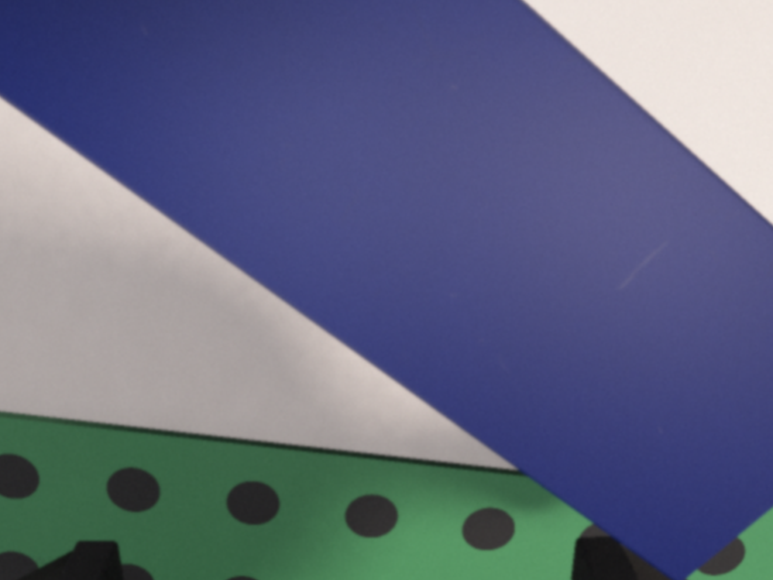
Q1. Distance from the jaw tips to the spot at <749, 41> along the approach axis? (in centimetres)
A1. Roughly 1.4 centimetres ahead of the tips.

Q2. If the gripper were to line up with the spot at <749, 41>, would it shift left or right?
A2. Right, no doubt.

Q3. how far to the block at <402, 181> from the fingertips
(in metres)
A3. The gap is 0.068 metres.

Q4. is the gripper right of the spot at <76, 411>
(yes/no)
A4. yes

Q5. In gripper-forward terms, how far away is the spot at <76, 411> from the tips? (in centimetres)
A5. About 1.4 centimetres, forward only.

